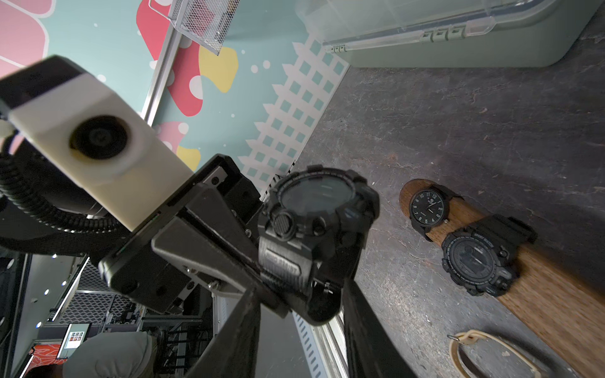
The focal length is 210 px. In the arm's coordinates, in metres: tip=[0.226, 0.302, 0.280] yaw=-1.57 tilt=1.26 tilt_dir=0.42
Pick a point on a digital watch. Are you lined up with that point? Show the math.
Digital watch: pixel (475, 261)
Going straight down, the gripper lands at: (336, 308)
Gap right in the picture ≈ 0.032 m
Gap up in the picture ≈ 0.041 m
Picture right, in the arm's axes = (cos(yaw), sin(yaw)) = (cos(-1.57), sin(-1.57)) = (0.001, -1.000)
Picture up, in the arm's axes = (-sin(yaw), cos(yaw)) = (1.000, 0.001)
Move = gap right × picture right + gap up × picture up = 0.032 × (0.001, -1.000) + 0.041 × (1.000, 0.001) = (0.041, -0.032) m
Target = tip + move = (0.226, 0.302) + (0.041, -0.032) = (0.267, 0.270) m
Distance to move = √(0.041² + (-0.032)²) = 0.052 m
Lined up (within 0.02 m)? 0.052 ≥ 0.02, so no
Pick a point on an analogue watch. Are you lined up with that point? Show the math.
Analogue watch: pixel (428, 208)
Going straight down, the gripper lands at: (336, 308)
Gap right in the picture ≈ 0.009 m
Gap up in the picture ≈ 0.100 m
Picture right, in the arm's axes = (cos(yaw), sin(yaw)) = (cos(-1.57), sin(-1.57)) = (0.001, -1.000)
Picture up, in the arm's axes = (-sin(yaw), cos(yaw)) = (1.000, 0.001)
Move = gap right × picture right + gap up × picture up = 0.009 × (0.001, -1.000) + 0.100 × (1.000, 0.001) = (0.100, -0.009) m
Target = tip + move = (0.226, 0.302) + (0.100, -0.009) = (0.326, 0.293) m
Distance to move = √(0.100² + (-0.009)²) = 0.100 m
Lined up (within 0.02 m)? 0.100 ≥ 0.02, so no
